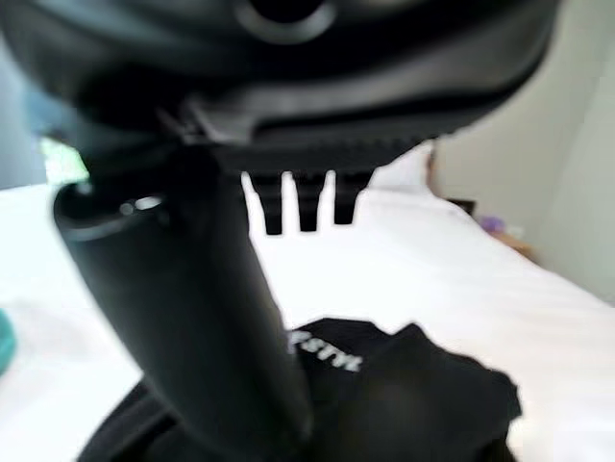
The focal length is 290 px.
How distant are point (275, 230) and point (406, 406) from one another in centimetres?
10.6

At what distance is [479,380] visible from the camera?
0.153 metres

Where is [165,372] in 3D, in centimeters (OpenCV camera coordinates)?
(-3.7, 3.4, 7.5)

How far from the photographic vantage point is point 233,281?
7.5cm

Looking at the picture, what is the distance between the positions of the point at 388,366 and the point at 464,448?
4.5 cm

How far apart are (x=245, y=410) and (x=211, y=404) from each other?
1.0 centimetres

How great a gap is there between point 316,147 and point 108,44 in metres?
0.041

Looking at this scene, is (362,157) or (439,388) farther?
(439,388)

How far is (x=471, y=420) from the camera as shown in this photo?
137mm

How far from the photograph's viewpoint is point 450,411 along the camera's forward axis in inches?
5.47

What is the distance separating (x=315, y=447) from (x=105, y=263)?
118mm

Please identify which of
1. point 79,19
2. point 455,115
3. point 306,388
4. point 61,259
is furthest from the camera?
point 61,259

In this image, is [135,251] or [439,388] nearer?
[135,251]

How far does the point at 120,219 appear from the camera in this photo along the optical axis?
0.060 m

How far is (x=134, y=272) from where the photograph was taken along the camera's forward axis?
6.2 cm

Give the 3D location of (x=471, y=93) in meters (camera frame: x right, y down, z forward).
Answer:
(0.034, -0.030, 0.060)

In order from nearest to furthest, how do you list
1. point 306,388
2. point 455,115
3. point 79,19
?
point 79,19 < point 455,115 < point 306,388

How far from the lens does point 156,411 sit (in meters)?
0.143

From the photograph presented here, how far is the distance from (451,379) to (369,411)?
4.8 cm

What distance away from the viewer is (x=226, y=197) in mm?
72

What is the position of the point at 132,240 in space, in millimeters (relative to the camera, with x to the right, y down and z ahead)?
(-36, 0, 61)

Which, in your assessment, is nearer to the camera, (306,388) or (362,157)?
(362,157)

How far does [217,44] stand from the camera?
1.76 inches
